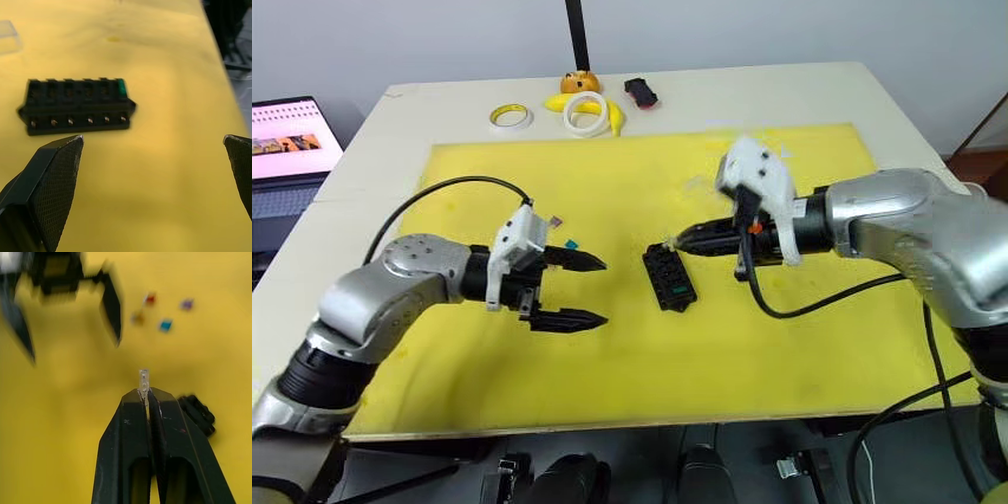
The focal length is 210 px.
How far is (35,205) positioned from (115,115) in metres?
0.129

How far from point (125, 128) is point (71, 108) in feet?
0.167

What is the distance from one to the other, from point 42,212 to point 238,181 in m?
0.077

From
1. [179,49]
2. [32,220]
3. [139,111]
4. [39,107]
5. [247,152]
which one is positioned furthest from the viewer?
[179,49]

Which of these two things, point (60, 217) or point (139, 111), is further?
point (139, 111)

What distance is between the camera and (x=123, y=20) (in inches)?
13.24

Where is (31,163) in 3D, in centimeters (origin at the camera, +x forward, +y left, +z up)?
(6.8, 3.1, -1.2)

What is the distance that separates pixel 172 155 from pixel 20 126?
0.136 meters

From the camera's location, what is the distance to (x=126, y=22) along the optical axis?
332 millimetres

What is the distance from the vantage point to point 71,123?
0.576 feet

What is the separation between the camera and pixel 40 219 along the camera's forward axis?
61 millimetres

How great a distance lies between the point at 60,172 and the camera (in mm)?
74

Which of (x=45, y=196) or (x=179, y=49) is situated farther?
(x=179, y=49)

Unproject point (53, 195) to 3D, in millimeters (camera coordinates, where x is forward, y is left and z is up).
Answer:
(69, 24, -23)

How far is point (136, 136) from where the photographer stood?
0.190 meters

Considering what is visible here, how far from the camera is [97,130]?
18.8 centimetres

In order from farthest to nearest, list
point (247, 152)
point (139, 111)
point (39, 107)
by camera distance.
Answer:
1. point (139, 111)
2. point (39, 107)
3. point (247, 152)

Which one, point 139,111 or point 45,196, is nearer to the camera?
point 45,196

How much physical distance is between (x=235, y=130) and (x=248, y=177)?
14.9cm

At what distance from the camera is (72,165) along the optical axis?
0.087m

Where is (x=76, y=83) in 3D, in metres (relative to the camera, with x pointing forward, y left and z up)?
(0.181, 0.043, 0.037)

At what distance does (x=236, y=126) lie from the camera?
0.703 feet

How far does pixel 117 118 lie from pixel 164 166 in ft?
0.190
